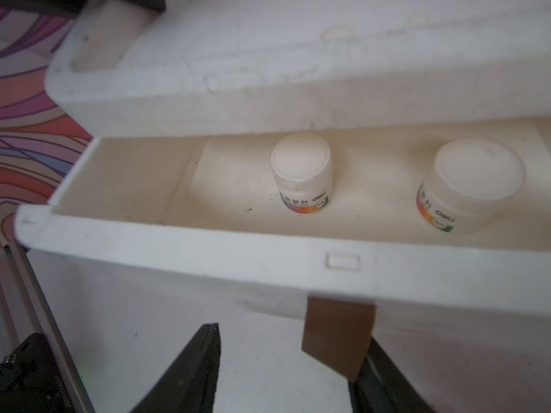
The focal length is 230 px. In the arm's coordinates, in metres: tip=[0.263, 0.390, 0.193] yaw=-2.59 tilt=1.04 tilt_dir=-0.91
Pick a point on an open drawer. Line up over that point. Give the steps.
Open drawer: pixel (217, 257)
Going straight down, the gripper lands at: (318, 355)
Gap right in the picture ≈ -0.020 m
Gap up in the picture ≈ 0.021 m
Picture right, in the arm's axes = (cos(yaw), sin(yaw)) = (cos(-2.59), sin(-2.59)) = (-0.852, -0.524)
Picture up, in the arm's axes = (-sin(yaw), cos(yaw)) = (0.524, -0.852)
Move = gap right · picture right + gap up · picture up = -0.020 · (-0.852, -0.524) + 0.021 · (0.524, -0.852) = (0.028, -0.007) m
Goal = tip + move = (0.263, 0.390) + (0.028, -0.007) = (0.291, 0.383) m
Distance to move = √(0.028² + (-0.007)²) = 0.029 m
Lined up to begin with (within 0.02 m)? 0.029 ≥ 0.02, so no
